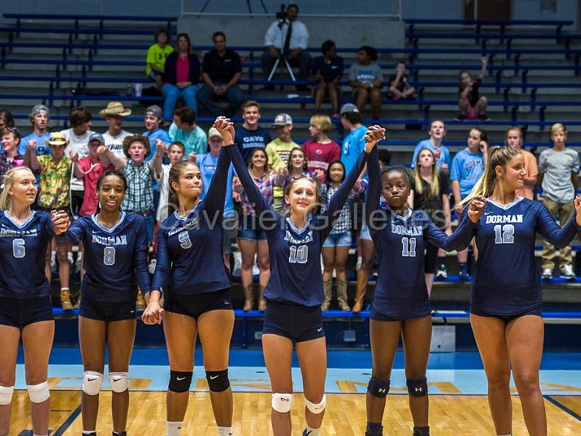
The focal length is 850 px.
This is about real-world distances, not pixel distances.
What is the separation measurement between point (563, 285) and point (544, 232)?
523cm

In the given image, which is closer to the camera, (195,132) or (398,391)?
(398,391)

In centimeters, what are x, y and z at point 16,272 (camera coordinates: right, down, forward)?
(-166, 33, 517)

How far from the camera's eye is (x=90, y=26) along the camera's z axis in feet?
51.6

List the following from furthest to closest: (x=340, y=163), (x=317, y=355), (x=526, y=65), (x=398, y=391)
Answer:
(x=526, y=65) > (x=340, y=163) > (x=398, y=391) > (x=317, y=355)

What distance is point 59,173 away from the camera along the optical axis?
9098 millimetres

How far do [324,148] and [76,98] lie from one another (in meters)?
5.24

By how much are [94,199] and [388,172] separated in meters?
4.65

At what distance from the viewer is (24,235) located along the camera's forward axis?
5.23 meters

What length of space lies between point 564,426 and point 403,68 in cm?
806

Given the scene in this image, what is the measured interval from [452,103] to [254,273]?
5.22 m

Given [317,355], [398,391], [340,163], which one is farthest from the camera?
[340,163]

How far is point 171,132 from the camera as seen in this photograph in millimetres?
10162

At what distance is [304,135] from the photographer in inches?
500

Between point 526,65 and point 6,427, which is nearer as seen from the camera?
point 6,427

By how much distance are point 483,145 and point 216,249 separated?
5.24m

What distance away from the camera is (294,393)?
7566 millimetres

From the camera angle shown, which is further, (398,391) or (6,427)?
(398,391)

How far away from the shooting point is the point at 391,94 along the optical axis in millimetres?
13347

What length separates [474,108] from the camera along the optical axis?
12.8m

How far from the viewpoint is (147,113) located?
390 inches

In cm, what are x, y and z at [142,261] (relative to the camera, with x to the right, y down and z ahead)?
(-93, 28, 537)

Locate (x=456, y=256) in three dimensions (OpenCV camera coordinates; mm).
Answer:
(2080, 484, 10589)
